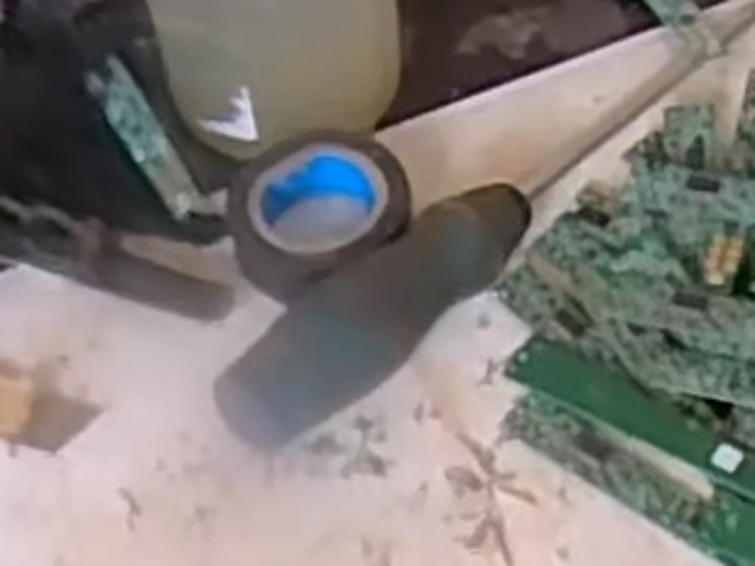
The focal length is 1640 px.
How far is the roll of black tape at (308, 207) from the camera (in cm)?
46.9
